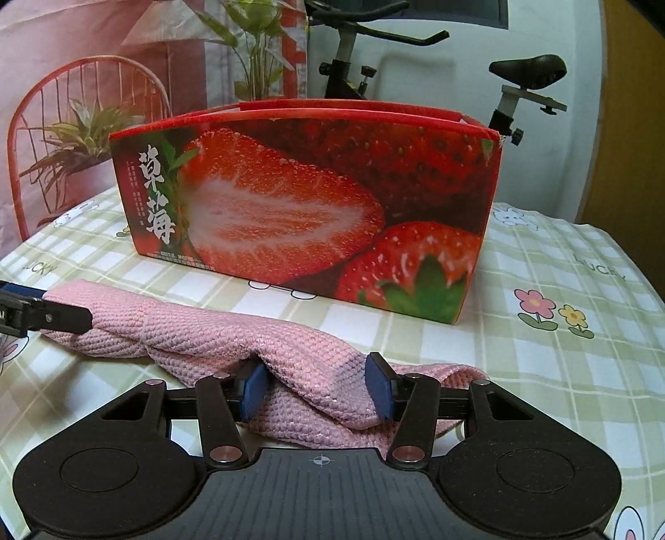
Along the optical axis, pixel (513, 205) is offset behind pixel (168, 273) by thirty inches.
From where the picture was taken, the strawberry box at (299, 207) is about seven inches away.
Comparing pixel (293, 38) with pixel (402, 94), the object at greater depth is pixel (402, 94).
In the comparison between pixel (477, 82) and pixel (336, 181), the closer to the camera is pixel (336, 181).
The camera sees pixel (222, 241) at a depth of nine inches.
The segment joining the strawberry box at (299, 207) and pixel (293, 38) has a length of thirty-seven inches.
